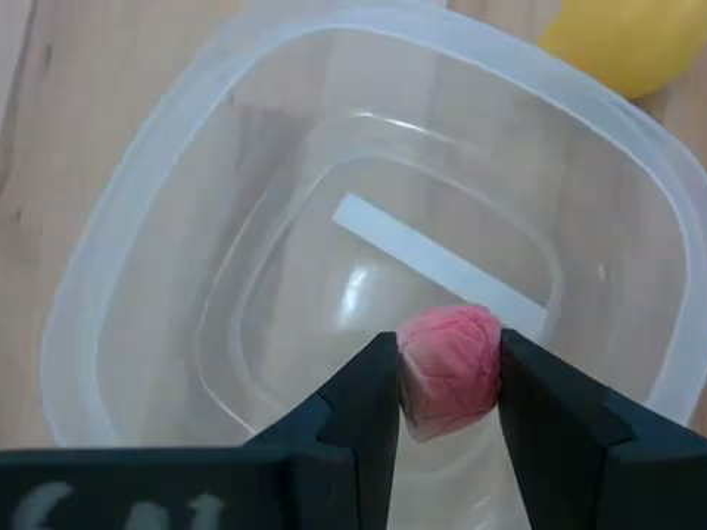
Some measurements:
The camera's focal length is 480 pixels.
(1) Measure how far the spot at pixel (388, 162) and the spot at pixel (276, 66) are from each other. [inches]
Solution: ~2.4 inches
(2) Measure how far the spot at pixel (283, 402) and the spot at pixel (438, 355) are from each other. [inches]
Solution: ~3.8 inches
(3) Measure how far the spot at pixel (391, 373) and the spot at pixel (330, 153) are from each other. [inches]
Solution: ~4.7 inches
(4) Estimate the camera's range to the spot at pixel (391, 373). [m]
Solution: I'd say 0.084 meters.
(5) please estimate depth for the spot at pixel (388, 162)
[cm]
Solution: I'd say 18.0 centimeters.
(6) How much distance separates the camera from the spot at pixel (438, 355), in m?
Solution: Roughly 0.098 meters.
